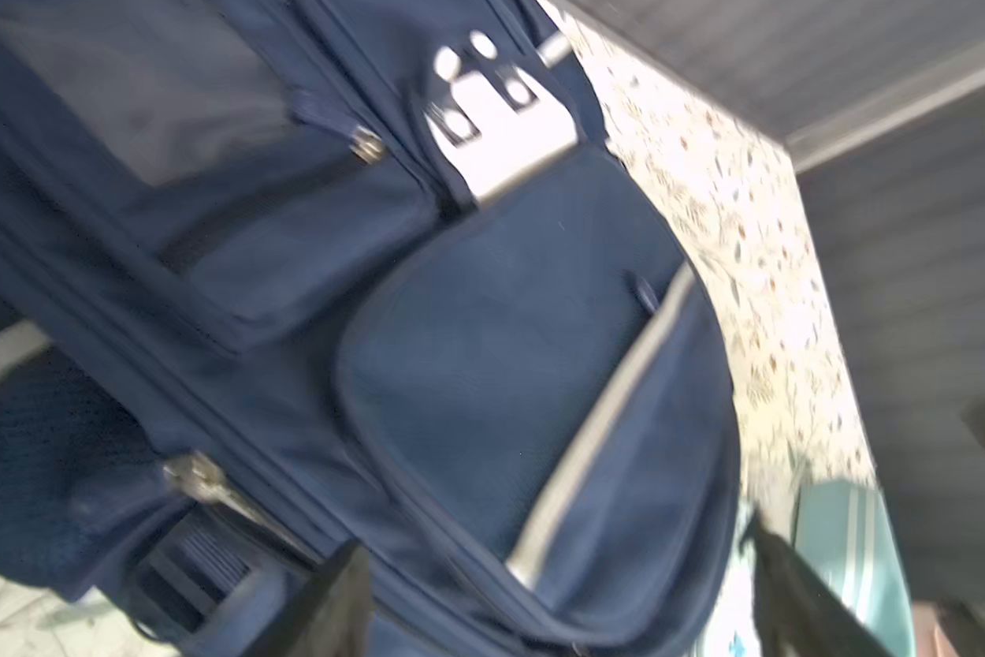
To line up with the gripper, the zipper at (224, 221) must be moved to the right in this image.
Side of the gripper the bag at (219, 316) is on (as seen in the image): left
